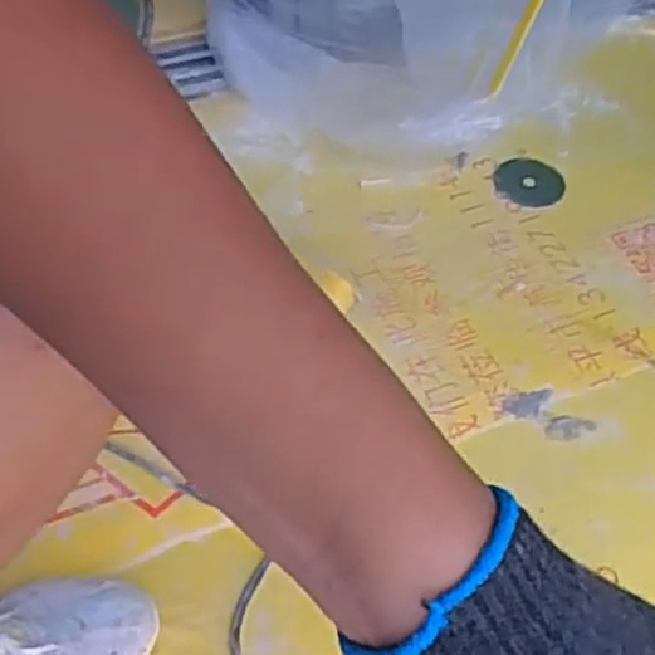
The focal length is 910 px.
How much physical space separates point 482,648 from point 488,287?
842 mm

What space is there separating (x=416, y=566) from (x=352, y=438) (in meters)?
0.034

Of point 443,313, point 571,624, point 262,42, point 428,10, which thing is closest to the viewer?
point 571,624

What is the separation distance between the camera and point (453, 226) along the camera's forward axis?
1.073 metres

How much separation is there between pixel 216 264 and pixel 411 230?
33.38 inches

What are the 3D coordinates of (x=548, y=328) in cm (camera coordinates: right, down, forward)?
(24.1, 0.1, 97.5)

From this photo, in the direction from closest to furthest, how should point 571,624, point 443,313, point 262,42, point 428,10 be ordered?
point 571,624, point 443,313, point 428,10, point 262,42

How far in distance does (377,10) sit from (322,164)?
20.1 cm

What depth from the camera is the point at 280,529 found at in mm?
233

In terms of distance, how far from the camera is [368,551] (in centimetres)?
20.7

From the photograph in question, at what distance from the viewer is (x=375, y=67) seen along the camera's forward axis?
1181mm

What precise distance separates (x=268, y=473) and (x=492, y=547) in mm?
58

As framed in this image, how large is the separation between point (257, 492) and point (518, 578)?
7.1 centimetres

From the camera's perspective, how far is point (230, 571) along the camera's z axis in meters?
0.794

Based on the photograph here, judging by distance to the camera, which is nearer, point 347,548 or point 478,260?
point 347,548

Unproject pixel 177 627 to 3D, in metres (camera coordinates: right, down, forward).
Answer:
(-0.127, 0.255, 0.767)

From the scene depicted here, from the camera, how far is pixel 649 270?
1021 mm

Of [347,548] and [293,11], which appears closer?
[347,548]

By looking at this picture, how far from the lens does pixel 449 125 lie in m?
1.058

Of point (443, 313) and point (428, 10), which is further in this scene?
point (428, 10)

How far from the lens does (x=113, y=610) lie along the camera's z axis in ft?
2.407

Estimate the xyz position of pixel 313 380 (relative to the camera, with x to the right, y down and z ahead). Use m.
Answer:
(-0.003, 0.013, 0.220)

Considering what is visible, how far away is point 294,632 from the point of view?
29.43 inches
